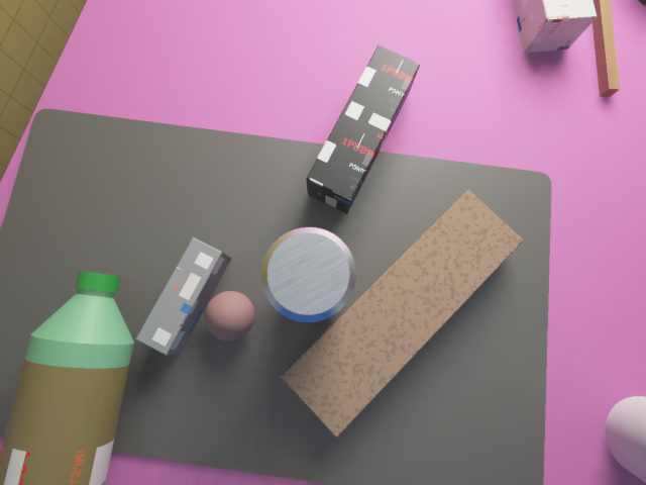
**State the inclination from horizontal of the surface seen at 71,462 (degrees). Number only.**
43

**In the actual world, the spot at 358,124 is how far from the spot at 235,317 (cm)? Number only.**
18.4

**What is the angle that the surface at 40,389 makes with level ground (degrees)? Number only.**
4

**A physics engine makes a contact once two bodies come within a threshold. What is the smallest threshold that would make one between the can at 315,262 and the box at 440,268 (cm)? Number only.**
0.5

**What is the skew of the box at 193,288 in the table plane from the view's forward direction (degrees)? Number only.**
25

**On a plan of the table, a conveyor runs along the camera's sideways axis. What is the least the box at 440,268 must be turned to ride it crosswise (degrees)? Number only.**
44

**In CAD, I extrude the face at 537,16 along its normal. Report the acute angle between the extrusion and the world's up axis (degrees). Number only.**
90

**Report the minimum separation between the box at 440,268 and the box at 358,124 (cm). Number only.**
6.0

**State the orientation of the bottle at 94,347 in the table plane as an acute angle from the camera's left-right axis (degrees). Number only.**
83

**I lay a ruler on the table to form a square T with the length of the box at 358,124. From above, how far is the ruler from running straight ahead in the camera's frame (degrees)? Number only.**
63

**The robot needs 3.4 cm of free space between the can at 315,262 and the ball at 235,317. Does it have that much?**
no

